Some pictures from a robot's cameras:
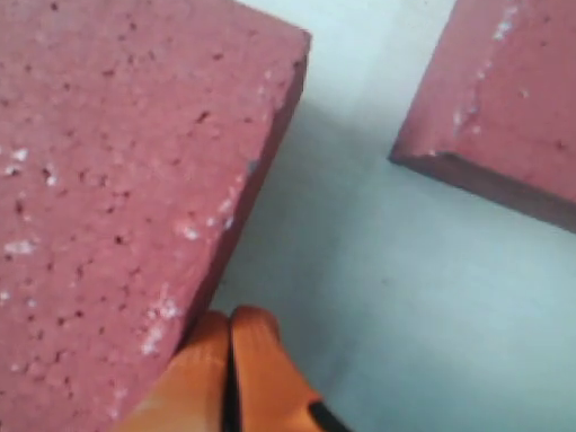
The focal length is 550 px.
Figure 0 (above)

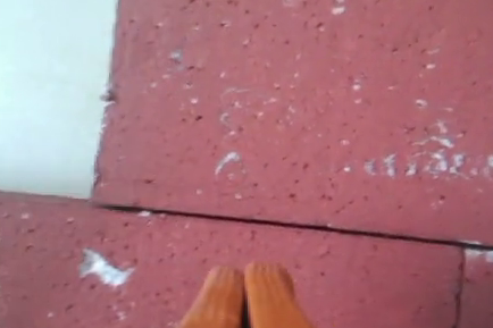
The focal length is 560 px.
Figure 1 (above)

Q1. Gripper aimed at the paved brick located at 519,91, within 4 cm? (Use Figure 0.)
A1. no

